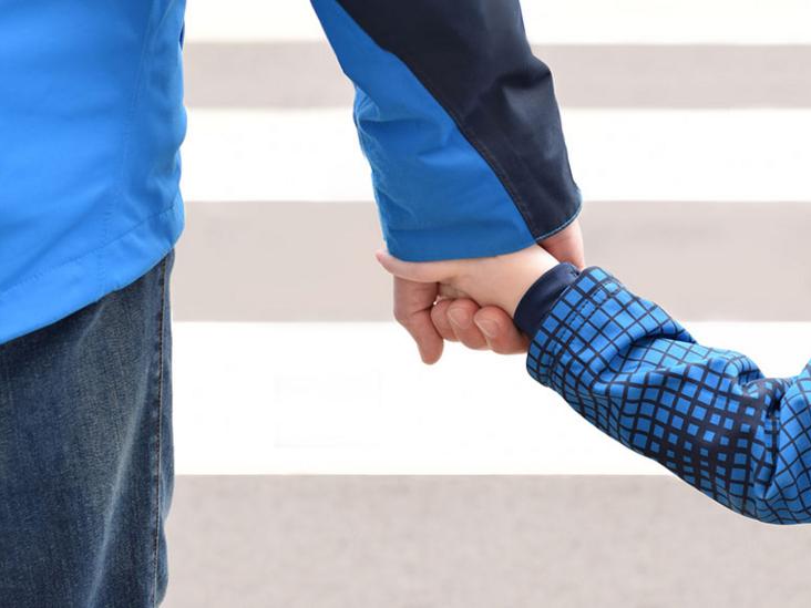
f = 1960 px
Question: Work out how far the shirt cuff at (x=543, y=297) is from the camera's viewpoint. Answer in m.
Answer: 1.24

